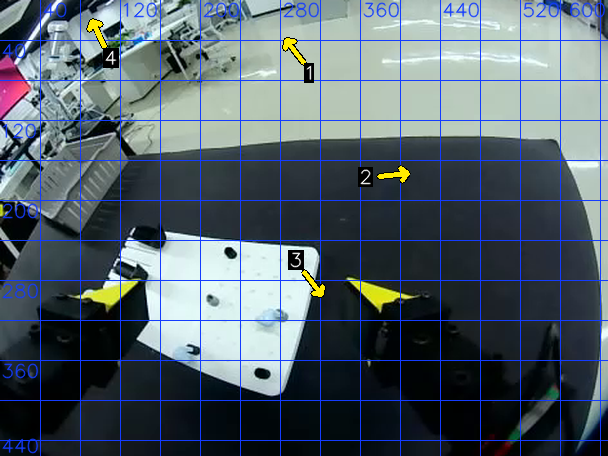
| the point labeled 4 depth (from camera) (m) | 3.20 |
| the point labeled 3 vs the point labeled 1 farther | point labeled 1 |
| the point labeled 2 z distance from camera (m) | 0.32 |
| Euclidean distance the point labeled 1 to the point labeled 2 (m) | 3.29 |
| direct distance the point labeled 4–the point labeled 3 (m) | 6.95 |
